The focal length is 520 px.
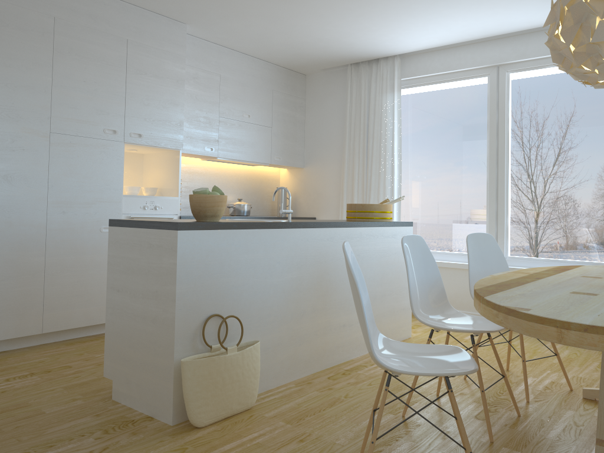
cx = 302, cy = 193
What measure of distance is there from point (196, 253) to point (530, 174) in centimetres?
351

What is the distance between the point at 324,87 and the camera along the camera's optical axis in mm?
6265

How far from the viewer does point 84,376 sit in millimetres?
3129

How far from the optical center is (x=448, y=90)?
211 inches

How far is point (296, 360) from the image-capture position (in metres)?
3.15

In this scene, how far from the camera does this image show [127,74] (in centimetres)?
429

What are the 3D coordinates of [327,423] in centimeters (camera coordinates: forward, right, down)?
(251, 12, 110)

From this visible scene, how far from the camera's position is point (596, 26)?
218 centimetres

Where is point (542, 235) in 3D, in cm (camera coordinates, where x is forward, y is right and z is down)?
(474, 219, 38)

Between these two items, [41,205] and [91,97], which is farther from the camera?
[91,97]

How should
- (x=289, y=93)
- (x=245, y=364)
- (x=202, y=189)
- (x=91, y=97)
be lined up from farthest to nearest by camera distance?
(x=289, y=93) → (x=91, y=97) → (x=202, y=189) → (x=245, y=364)

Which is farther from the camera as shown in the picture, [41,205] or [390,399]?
[41,205]

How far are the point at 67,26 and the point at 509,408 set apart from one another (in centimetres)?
389

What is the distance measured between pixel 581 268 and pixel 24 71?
3810 millimetres

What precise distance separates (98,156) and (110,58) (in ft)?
2.59

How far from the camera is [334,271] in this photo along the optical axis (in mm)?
3459

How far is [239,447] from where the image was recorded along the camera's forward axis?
223cm

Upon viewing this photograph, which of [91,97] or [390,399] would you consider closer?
[390,399]

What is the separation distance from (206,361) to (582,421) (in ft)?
6.17

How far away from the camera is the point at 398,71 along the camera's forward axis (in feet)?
18.4

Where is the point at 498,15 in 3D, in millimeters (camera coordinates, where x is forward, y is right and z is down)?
(4407, 1655, -1502)

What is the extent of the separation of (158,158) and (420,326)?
2.87 metres

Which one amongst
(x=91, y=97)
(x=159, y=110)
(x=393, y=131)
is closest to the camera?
(x=91, y=97)
